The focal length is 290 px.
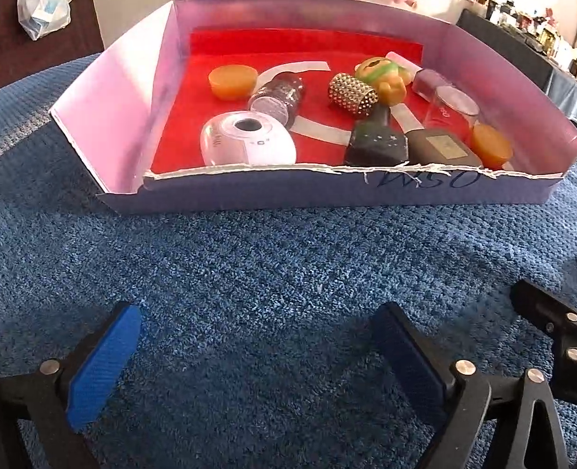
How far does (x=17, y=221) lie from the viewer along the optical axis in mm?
124

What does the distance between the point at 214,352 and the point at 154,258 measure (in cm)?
5.2

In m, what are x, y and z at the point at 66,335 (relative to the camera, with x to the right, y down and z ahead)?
(-0.096, 0.046, 0.095)

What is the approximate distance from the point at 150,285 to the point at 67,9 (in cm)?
103.2

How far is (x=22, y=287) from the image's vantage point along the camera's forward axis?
0.103 meters

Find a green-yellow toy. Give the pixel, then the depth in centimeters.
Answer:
[383, 75], 18.9 centimeters

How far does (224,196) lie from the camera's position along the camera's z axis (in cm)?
12.3

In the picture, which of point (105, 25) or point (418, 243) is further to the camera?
point (105, 25)

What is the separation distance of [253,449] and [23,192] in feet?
0.680

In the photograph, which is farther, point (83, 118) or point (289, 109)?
point (289, 109)

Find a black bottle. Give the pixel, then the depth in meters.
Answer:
(376,144), 0.147 meters

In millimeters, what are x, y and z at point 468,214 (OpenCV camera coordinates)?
(110, -11, 153)

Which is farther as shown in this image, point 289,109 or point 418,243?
point 289,109

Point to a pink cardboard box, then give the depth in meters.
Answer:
(126, 87), 0.139 meters

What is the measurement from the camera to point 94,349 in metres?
0.069

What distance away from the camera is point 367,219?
145mm

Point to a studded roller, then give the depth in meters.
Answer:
(353,94), 0.187 meters

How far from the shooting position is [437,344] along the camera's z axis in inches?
4.32

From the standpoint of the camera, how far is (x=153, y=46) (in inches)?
6.85

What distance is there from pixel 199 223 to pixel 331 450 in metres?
0.116

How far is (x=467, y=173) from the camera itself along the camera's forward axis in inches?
4.62

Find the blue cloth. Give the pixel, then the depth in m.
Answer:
[258,262], 0.127 m
